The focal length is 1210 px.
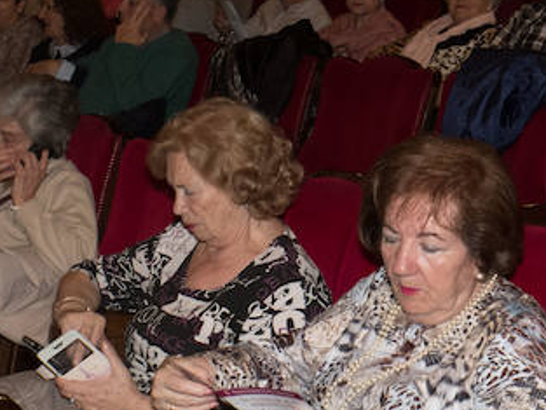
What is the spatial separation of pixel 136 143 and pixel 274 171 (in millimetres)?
1017

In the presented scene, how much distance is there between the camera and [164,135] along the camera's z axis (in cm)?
256

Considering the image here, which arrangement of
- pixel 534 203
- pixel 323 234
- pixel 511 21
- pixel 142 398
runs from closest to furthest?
pixel 142 398
pixel 323 234
pixel 534 203
pixel 511 21

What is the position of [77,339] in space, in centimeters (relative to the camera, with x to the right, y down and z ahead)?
(-36, 25, 227)

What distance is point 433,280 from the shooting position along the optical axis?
1.94 m

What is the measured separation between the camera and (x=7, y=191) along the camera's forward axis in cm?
321

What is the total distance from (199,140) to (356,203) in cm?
41

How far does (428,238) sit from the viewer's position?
1946 mm

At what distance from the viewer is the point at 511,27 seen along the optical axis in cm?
455

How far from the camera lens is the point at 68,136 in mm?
3190

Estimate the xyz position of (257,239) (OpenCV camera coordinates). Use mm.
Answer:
(-32, 71, 2496)

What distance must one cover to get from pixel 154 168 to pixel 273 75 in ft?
6.17

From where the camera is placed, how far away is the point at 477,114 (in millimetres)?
3693

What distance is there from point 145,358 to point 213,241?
0.90ft

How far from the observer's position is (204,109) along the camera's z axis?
254 centimetres

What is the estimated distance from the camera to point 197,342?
242 cm

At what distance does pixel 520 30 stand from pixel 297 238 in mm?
2111

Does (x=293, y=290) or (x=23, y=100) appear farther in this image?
(x=23, y=100)

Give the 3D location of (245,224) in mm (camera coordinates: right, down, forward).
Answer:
(-57, 39, 2493)

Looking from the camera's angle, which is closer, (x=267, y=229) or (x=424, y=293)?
(x=424, y=293)

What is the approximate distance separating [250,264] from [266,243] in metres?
0.07

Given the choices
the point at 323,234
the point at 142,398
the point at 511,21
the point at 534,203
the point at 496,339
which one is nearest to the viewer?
the point at 496,339

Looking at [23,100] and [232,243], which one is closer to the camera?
[232,243]
